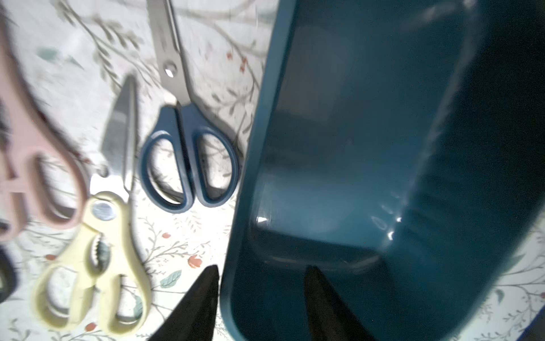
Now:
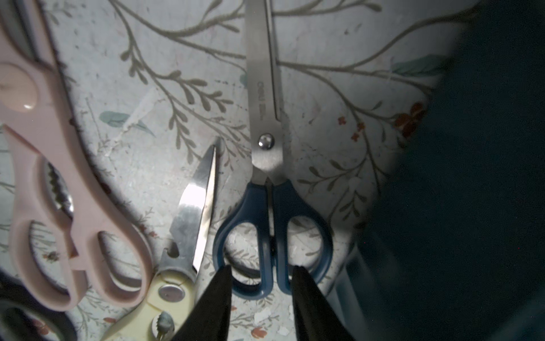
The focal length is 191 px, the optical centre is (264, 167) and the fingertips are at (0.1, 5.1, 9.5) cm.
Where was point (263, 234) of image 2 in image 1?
[178, 149]
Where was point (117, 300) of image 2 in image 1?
[54, 222]
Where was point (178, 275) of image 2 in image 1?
[109, 194]
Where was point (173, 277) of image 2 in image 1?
[105, 195]
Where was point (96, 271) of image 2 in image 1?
[34, 193]
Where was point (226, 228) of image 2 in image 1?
[147, 145]
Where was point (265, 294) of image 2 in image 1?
[188, 208]
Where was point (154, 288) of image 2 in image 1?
[88, 206]
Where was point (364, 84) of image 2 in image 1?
[240, 28]
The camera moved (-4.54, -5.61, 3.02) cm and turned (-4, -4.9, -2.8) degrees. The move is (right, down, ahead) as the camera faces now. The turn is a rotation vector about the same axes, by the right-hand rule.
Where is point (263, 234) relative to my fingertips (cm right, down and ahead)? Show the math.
In image 1: (178, 149)
Lens distortion: small
Without the rotation = (178, 149) rotated by (4, 4.9, 2.8) degrees = (198, 133)
Disparity in y = 133 − 234 = -101 px
Pixels from centre = 133 − 167 = -34 px
Depth = (focal length × move down − pixels from centre × move ahead) / disparity = (191 × (-5.61) − (-34) × 3.02) / (-101) = (-1071.51 − (-102.68)) / (-101) = -968.83 / (-101) = 9.6 cm
Right of the camera ≈ 0.0 cm
Down from the camera ≈ 3.1 cm
From the fingertips = (right, down, depth) − fingertips = (0.0, 3.1, 9.6) − (0.1, 5.1, 9.5) = (-0.1, -2.0, 0.1) cm
Between the fingers? maybe
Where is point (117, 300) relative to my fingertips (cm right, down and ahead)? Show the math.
In image 1: (54, 222)
Lens distortion: small
Without the rotation = (54, 222) rotated by (4, 4.9, 2.8) degrees = (88, 195)
Disparity in y = 195 − 300 = -105 px
Pixels from centre = 195 − 167 = 28 px
Depth = (focal length × move down − pixels from centre × move ahead) / disparity = (191 × (-5.61) − 28 × 3.02) / (-105) = (-1071.51 − 84.56) / (-105) = -1156.07 / (-105) = 11.0 cm
Right of the camera ≈ -8.4 cm
Down from the camera ≈ 7.2 cm
From the fingertips = (right, down, depth) − fingertips = (-8.4, 7.2, 11.0) − (0.1, 5.1, 9.5) = (-8.5, 2.1, 1.5) cm
Between the fingers? no
